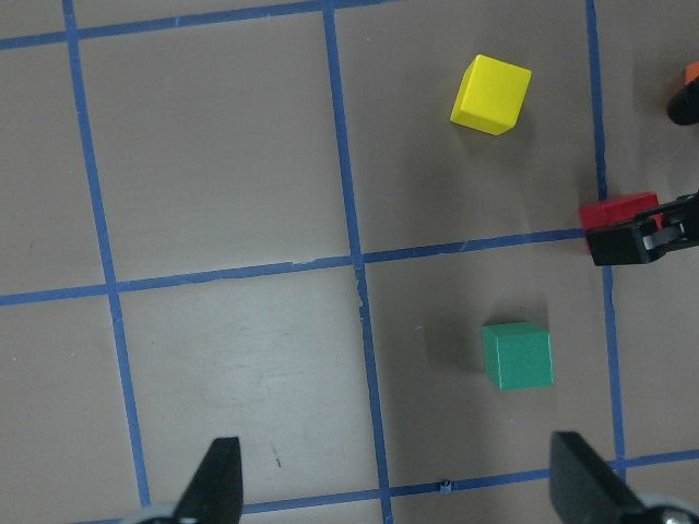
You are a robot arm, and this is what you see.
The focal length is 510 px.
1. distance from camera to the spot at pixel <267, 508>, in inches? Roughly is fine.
approx. 20 inches
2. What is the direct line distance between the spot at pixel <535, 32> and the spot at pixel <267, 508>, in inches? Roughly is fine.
approx. 21 inches
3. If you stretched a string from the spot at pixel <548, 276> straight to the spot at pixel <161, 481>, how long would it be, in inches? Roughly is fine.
approx. 17 inches
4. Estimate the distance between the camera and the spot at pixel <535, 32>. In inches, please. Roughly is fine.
approx. 18 inches
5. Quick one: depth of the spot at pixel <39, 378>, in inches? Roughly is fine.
approx. 19 inches
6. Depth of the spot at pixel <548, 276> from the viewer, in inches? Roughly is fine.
approx. 19 inches
